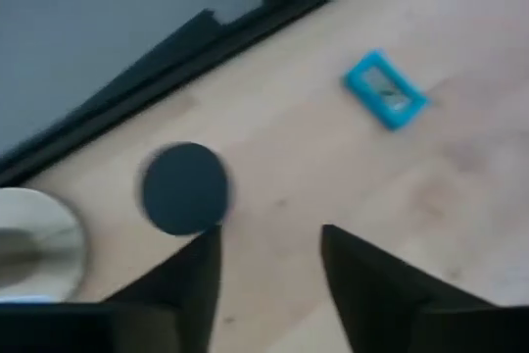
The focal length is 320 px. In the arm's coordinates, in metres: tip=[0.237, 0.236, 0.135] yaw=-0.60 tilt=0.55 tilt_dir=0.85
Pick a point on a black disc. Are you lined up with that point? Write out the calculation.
Black disc: pixel (184, 180)
Where the gripper would land: (242, 240)
Error right in the picture: about -0.034 m
Error up in the picture: about 0.026 m
Picture right, in the arm's axes = (cos(yaw), sin(yaw)) = (cos(-0.60), sin(-0.60)) = (0.825, -0.565)
Picture up, in the arm's axes = (-sin(yaw), cos(yaw)) = (0.565, 0.825)
Move = error right * picture right + error up * picture up = -0.034 * (0.825, -0.565) + 0.026 * (0.565, 0.825) = (-0.013, 0.041) m
Target = tip + move = (0.237, 0.236) + (-0.013, 0.041) = (0.224, 0.277) m
Length of the move = sqrt((-0.013)^2 + 0.041^2) = 0.043 m
Lined up (within 0.02 m)? 0.043 >= 0.02, so no
